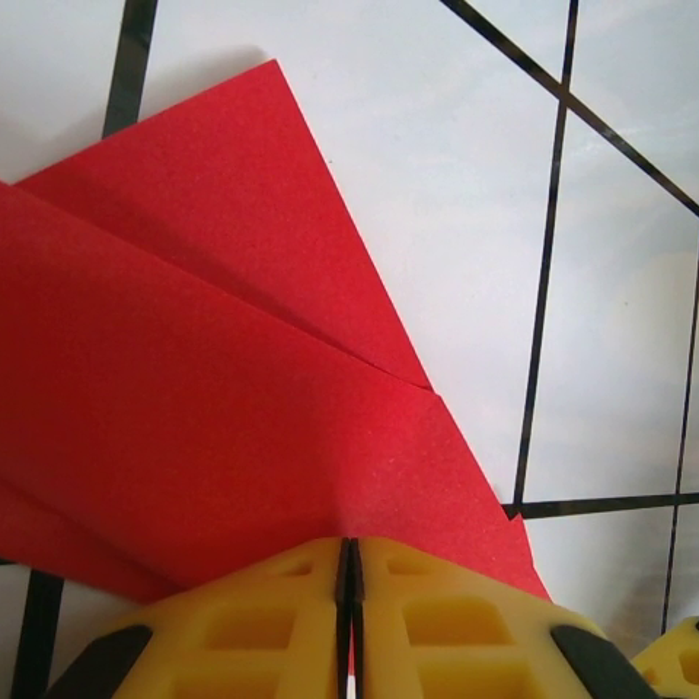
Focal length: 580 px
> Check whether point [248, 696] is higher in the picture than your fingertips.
No.
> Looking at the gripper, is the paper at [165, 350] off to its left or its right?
For the paper at [165, 350], it's left.
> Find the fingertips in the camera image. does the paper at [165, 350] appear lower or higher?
The paper at [165, 350] is higher in the camera image.
